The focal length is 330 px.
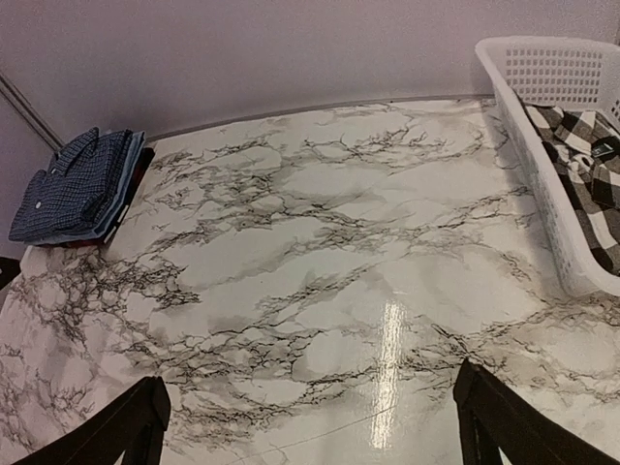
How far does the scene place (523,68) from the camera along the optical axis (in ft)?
1.113

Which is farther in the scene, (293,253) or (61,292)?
(61,292)

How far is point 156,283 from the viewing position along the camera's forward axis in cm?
40.7

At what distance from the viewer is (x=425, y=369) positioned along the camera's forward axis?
264mm

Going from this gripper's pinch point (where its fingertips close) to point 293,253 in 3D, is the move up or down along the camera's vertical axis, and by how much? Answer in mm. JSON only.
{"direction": "up", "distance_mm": 26}

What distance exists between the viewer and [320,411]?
0.885ft

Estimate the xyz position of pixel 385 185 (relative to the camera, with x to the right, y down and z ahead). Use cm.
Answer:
(9.9, -5.3, 38.8)

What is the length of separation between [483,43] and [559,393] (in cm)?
39.7

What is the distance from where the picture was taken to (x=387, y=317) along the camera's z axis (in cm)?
30.1

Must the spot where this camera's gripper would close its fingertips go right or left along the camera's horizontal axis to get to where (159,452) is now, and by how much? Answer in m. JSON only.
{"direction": "left", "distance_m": 0.048}

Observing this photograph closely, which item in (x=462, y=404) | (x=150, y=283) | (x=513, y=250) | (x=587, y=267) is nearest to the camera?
(x=462, y=404)

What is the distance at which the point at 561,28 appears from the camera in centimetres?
30.8

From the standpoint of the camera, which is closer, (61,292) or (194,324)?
(194,324)

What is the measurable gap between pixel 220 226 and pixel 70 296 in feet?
0.970

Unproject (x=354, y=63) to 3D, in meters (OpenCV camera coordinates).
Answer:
(0.078, -0.248, 0.452)

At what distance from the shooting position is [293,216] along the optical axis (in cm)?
40.1

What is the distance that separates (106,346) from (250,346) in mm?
217

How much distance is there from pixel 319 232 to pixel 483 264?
7.21 inches

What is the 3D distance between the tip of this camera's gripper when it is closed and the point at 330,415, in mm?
207

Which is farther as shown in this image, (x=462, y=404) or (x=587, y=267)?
(x=587, y=267)

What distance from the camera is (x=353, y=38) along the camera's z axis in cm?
41.5

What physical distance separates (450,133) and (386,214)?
0.520ft

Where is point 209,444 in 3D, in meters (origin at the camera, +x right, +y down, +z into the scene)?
(-0.091, 0.212, 0.275)

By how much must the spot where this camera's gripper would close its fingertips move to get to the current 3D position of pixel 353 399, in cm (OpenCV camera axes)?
(4.4, 9.8, 17.5)

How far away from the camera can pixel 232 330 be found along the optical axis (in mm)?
340

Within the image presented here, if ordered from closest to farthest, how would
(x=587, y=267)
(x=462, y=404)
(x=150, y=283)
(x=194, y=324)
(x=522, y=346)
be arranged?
(x=462, y=404) < (x=587, y=267) < (x=522, y=346) < (x=194, y=324) < (x=150, y=283)

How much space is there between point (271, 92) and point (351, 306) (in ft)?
1.242
